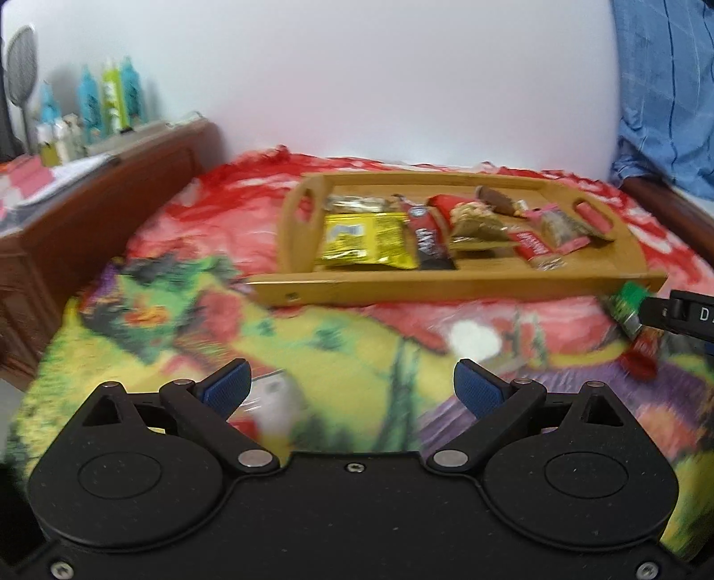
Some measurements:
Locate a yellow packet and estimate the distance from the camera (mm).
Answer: (364, 239), 278 mm
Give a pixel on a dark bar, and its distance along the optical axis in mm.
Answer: (426, 237), 272 mm
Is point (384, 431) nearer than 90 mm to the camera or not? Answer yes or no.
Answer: no
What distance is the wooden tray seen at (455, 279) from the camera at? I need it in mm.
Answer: 223 mm
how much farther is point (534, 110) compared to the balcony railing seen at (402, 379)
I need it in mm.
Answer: not visible
